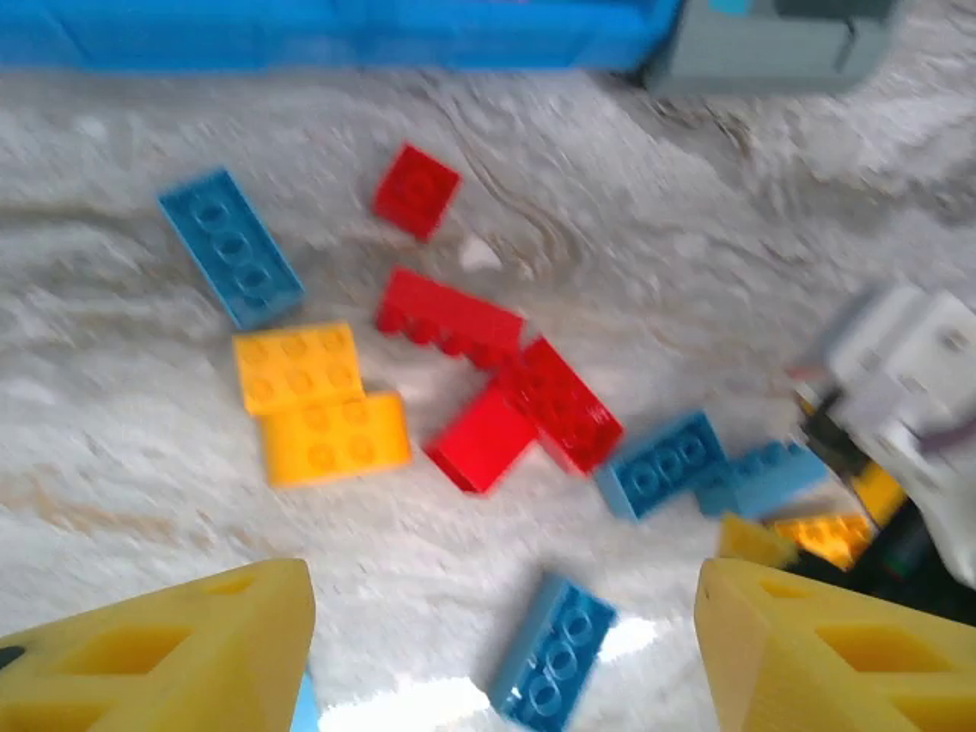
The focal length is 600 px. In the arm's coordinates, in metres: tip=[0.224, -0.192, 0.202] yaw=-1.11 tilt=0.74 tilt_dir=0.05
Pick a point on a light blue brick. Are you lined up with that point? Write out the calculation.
Light blue brick: pixel (552, 648)
Going straight down, the gripper lands at: (360, 531)
Gap right in the image ~ 0.083 m
Gap up in the image ~ -0.051 m
Image right, in the arm's axes = (cos(yaw), sin(yaw)) = (cos(-1.11), sin(-1.11)) = (0.445, -0.896)
Image up, in the arm's axes = (-sin(yaw), cos(yaw)) = (0.896, 0.445)
Move = gap right * image right + gap up * image up = 0.083 * (0.445, -0.896) + (-0.051) * (0.896, 0.445) = (-0.009, -0.097) m
New position = tip + move = (0.224, -0.192) + (-0.009, -0.097) = (0.215, -0.289) m
Distance to move = sqrt((-0.009)**2 + (-0.097)**2) = 0.097 m
Lined up (within 0.02 m)? 0.097 >= 0.02, so no
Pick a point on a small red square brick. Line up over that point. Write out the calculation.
Small red square brick: pixel (415, 189)
Going straight down, the gripper lands at: (360, 531)
Gap right in the image ~ 0.015 m
Gap up in the image ~ 0.156 m
Image right, in the arm's axes = (cos(yaw), sin(yaw)) = (cos(-1.11), sin(-1.11)) = (0.445, -0.896)
Image up, in the arm's axes = (-sin(yaw), cos(yaw)) = (0.896, 0.445)
Move = gap right * image right + gap up * image up = 0.015 * (0.445, -0.896) + 0.156 * (0.896, 0.445) = (0.146, 0.056) m
New position = tip + move = (0.224, -0.192) + (0.146, 0.056) = (0.370, -0.136) m
Distance to move = sqrt(0.146**2 + 0.056**2) = 0.156 m
Lined up before moving (within 0.02 m)? 0.156 >= 0.02, so no
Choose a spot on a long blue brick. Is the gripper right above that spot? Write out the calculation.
Long blue brick: pixel (231, 267)
Going straight down, the gripper lands at: (360, 531)
Gap right in the image ~ -0.061 m
Gap up in the image ~ 0.107 m
Image right, in the arm's axes = (cos(yaw), sin(yaw)) = (cos(-1.11), sin(-1.11)) = (0.445, -0.896)
Image up, in the arm's axes = (-sin(yaw), cos(yaw)) = (0.896, 0.445)
Move = gap right * image right + gap up * image up = -0.061 * (0.445, -0.896) + 0.107 * (0.896, 0.445) = (0.069, 0.102) m
New position = tip + move = (0.224, -0.192) + (0.069, 0.102) = (0.293, -0.090) m
Distance to move = sqrt(0.069**2 + 0.102**2) = 0.123 m
Lined up (within 0.02 m)? 0.123 >= 0.02, so no
